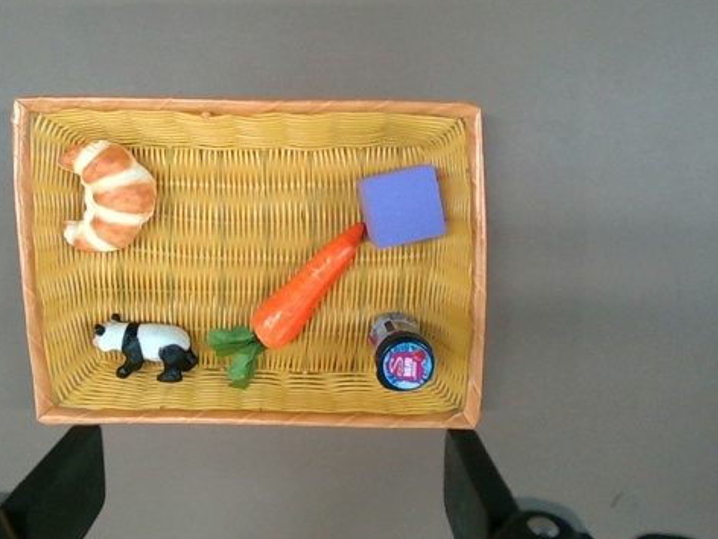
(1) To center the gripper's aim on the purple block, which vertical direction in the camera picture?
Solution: up
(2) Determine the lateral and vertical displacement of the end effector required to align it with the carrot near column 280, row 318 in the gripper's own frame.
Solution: left by 0.017 m, then down by 0.039 m
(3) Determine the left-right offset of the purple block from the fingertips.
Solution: right by 0.087 m
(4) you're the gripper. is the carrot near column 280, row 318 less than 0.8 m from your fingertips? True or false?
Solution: true
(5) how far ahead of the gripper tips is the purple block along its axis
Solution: 0.340 m
